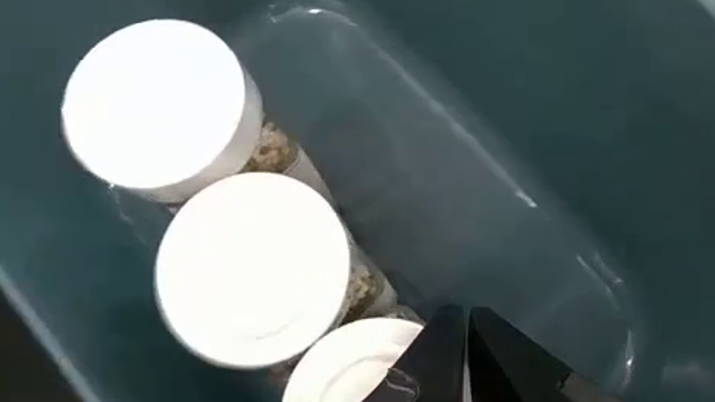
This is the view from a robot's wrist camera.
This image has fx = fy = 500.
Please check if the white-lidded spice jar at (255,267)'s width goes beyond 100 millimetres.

No

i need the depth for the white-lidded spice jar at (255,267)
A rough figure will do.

11 centimetres

